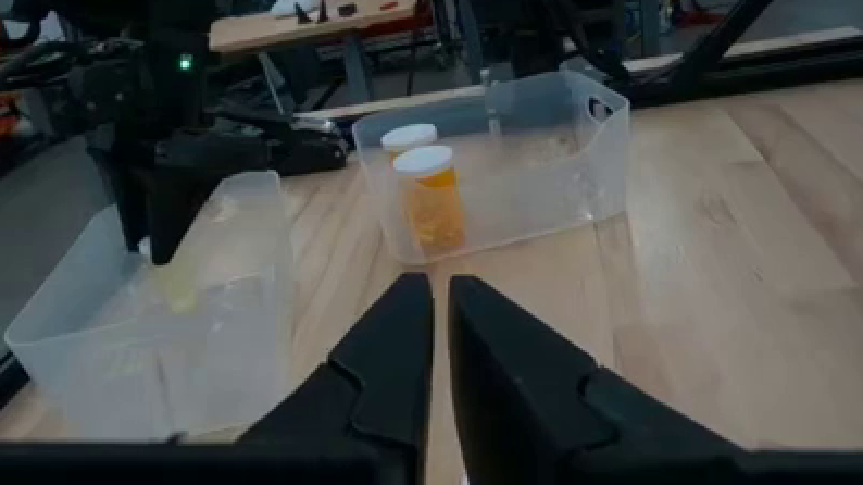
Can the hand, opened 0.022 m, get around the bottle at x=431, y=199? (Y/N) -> N
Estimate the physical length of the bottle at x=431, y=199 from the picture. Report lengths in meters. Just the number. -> 0.081
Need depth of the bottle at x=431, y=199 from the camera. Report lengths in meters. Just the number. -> 0.509
